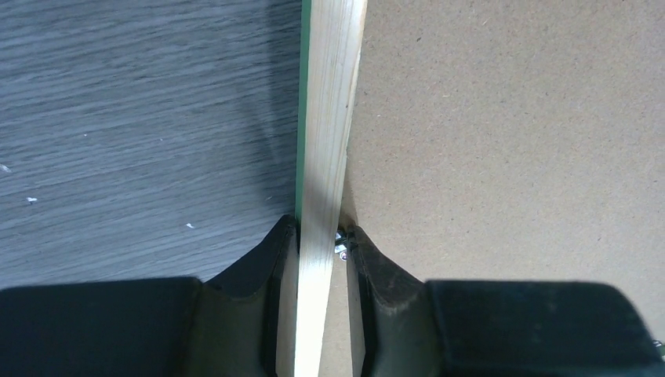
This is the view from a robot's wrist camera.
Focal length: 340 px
**For this image, is the camera closer to the spot at pixel (133,157) or not, when compared with the spot at pixel (117,261)? Return JSON.**
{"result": true}

**Estimate the real-world distance between the spot at pixel (117,261) and the spot at pixel (329,204). In m, please. Return JSON.**
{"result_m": 0.101}

**Estimate the distance between the camera and the spot at pixel (226,170). In m, please. Return JSON.**
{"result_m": 0.133}

**How far does the spot at pixel (180,102) lie from the point of view of this shot? In m, please. Return JSON.**
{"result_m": 0.114}

**If I'm looking through this camera, how far away is the spot at pixel (544,269)? In m, please. Return JSON.**
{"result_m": 0.205}

**Can you tell how far the spot at pixel (329,204) is from the camera? In m, please. Return JSON.**
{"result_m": 0.137}

**Report the depth value at the spot at pixel (109,278). In m, please. Return JSON.**
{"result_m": 0.157}

